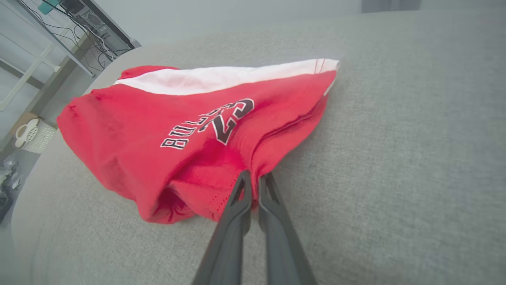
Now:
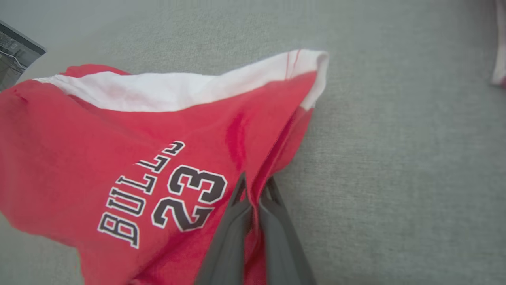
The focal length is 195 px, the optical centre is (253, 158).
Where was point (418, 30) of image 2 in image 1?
out of view
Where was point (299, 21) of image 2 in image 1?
[455, 106]
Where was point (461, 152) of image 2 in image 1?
out of view
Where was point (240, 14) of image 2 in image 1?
[373, 73]
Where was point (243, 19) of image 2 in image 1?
[377, 80]
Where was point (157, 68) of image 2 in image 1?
hidden
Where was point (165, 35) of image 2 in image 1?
hidden
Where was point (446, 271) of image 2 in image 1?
out of view
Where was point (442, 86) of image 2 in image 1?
out of view
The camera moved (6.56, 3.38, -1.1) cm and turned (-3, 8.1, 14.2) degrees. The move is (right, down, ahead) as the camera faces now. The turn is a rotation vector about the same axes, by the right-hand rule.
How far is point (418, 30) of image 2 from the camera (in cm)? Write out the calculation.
Same point in image 1: out of view, so can't triangulate
Depth by eye: about 11.3 cm
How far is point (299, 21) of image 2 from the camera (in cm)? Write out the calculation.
Same point in image 1: (455, 106)
Lens distortion: too large to triangulate
Depth by eye: about 14.6 cm
